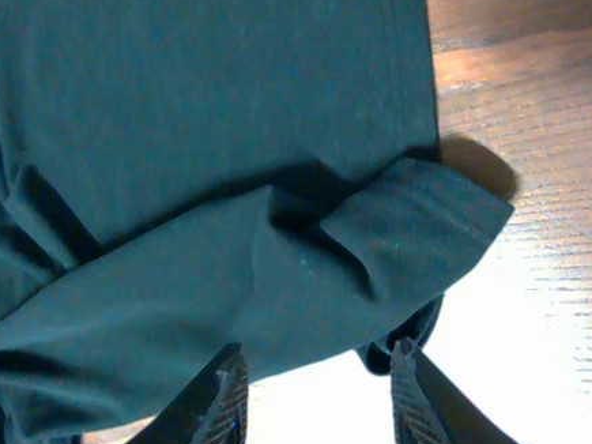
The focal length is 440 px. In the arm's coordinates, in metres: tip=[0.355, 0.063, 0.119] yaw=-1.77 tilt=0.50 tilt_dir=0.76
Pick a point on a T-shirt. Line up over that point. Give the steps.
T-shirt: pixel (173, 194)
Spot straight below the gripper: (422, 256)
Error right in the image ≈ -0.154 m
Error up in the image ≈ 0.021 m
Image right, in the arm's axes = (cos(yaw), sin(yaw)) = (cos(-1.77), sin(-1.77)) = (-0.198, -0.980)
Image up, in the arm's axes = (-sin(yaw), cos(yaw)) = (0.980, -0.198)
Move = error right * image right + error up * image up = -0.154 * (-0.198, -0.980) + 0.021 * (0.980, -0.198) = (0.051, 0.147) m
Goal = tip + move = (0.355, 0.063) + (0.051, 0.147) = (0.406, 0.210) m
Length of the move = sqrt(0.051^2 + 0.147^2) = 0.156 m
Lined up already (within 0.02 m)? 0.156 >= 0.02, so no
